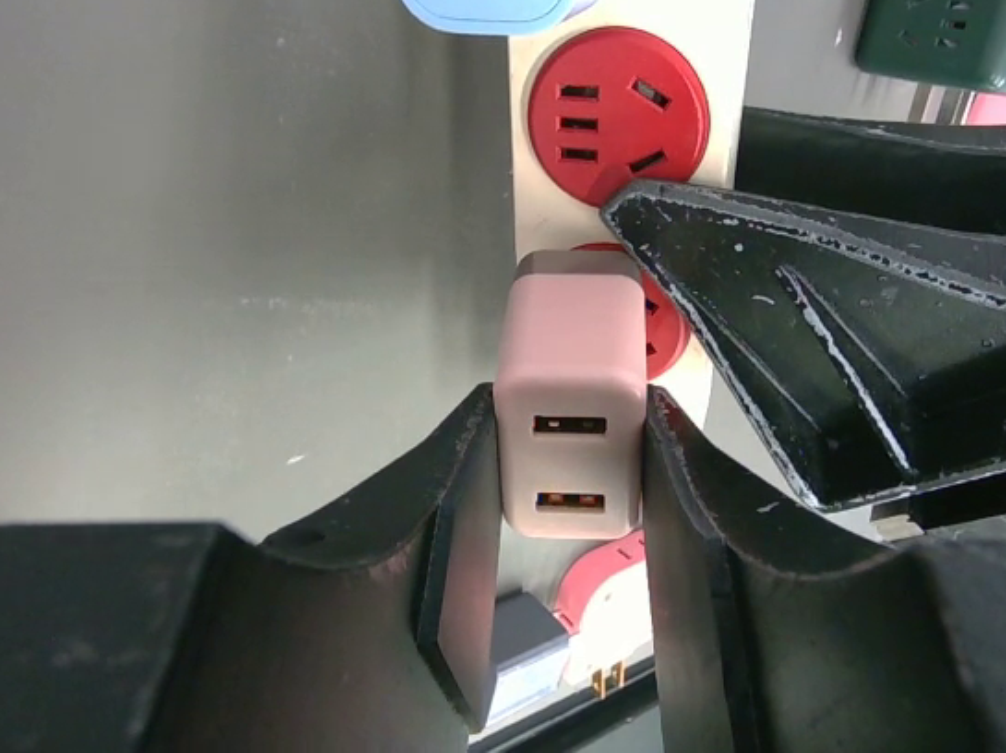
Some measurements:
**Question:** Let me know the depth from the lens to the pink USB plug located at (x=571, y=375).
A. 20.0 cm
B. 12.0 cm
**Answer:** B. 12.0 cm

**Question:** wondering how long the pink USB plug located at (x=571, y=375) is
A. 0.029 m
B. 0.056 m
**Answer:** B. 0.056 m

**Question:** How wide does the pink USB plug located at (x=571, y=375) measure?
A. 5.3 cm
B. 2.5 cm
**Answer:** B. 2.5 cm

